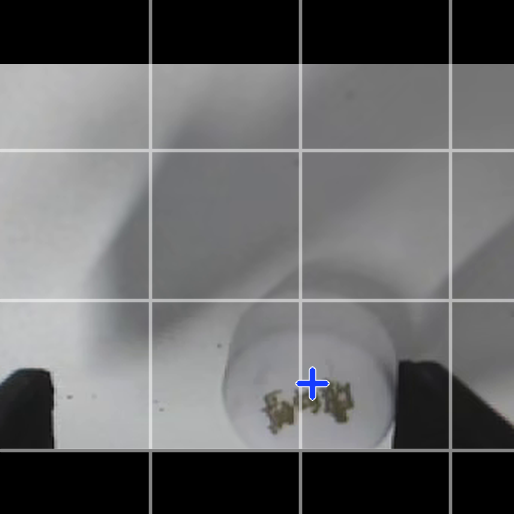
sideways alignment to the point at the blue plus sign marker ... Right: 1.2 cm.
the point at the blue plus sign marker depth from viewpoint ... 10.4 cm.
